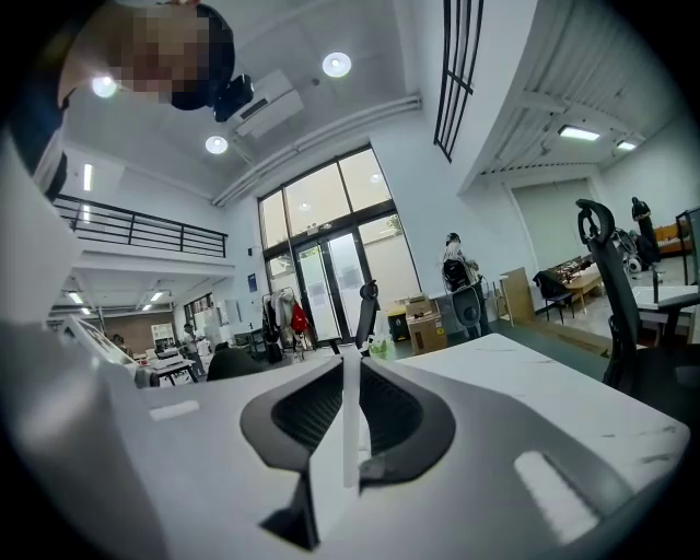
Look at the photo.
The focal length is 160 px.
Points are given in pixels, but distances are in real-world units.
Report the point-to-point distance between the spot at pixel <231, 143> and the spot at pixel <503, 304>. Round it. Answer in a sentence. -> They're about 6.3 m apart.
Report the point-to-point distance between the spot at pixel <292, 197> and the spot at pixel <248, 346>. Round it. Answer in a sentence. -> They're about 3.9 m apart.
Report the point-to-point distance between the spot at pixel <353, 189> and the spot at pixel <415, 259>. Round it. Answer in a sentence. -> They're about 2.1 m apart.
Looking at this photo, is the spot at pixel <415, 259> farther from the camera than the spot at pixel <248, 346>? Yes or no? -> No
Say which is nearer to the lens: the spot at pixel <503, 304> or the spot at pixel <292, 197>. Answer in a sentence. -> The spot at pixel <503, 304> is closest.
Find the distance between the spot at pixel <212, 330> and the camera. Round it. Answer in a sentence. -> It's about 3.7 m away.
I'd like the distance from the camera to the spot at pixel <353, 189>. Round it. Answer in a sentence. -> Its depth is about 3.4 m.
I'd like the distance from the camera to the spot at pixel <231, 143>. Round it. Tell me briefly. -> Looks like 2.7 m.
